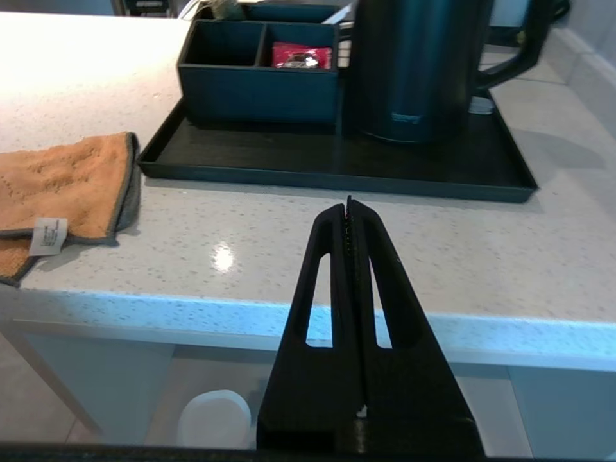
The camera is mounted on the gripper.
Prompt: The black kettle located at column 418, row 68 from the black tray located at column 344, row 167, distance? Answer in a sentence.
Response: The straight-line distance between the black kettle located at column 418, row 68 and the black tray located at column 344, row 167 is 4.3 inches.

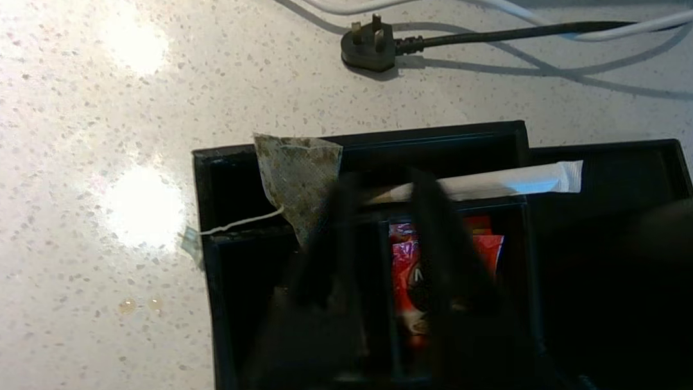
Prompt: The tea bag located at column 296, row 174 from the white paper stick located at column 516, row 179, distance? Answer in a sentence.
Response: The straight-line distance between the tea bag located at column 296, row 174 and the white paper stick located at column 516, row 179 is 4.2 inches.

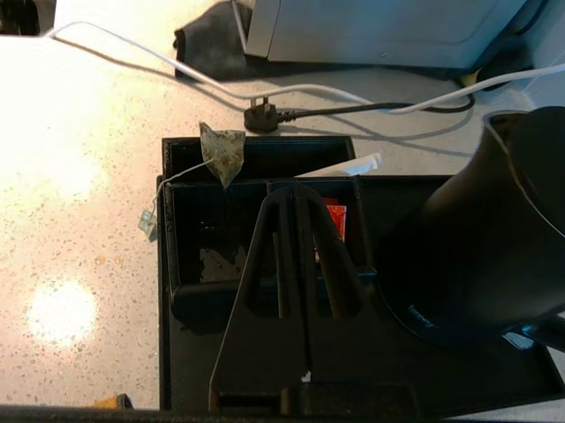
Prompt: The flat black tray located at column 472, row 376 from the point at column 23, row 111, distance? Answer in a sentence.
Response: The straight-line distance between the flat black tray located at column 472, row 376 and the point at column 23, row 111 is 19.8 inches.

